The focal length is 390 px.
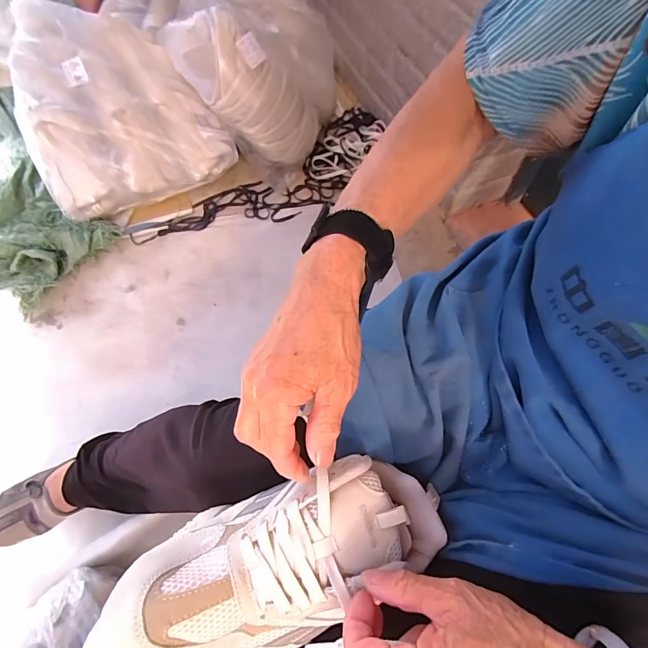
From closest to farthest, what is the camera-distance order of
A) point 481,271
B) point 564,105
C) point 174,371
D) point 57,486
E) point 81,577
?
1. point 564,105
2. point 481,271
3. point 81,577
4. point 57,486
5. point 174,371

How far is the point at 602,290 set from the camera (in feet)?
0.77

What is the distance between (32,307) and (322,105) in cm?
82.3

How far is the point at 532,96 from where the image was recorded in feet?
0.87

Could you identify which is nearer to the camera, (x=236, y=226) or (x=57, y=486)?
(x=57, y=486)

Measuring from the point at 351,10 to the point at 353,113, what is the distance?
21.9cm

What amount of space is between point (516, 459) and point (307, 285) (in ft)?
0.72

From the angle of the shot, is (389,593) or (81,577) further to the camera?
(81,577)

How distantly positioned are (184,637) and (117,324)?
724 mm

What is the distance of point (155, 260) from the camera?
90.6 cm

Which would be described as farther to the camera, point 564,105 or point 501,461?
point 501,461

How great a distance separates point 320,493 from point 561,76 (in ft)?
0.99

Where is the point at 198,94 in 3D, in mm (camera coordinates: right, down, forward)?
(-281, -509, 933)

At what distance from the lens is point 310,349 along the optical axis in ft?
0.76

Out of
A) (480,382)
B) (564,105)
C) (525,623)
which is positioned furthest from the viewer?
(480,382)

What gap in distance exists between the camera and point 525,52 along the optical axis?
25.0 centimetres

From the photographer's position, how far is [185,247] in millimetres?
917

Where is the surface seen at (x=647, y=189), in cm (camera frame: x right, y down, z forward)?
(16.3, -6.6, 20.3)

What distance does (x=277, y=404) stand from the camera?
228 millimetres

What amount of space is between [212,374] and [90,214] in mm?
478

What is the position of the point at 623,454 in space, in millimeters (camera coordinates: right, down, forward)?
(204, 90, 258)

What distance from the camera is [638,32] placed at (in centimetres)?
20.9

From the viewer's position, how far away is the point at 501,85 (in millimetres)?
269
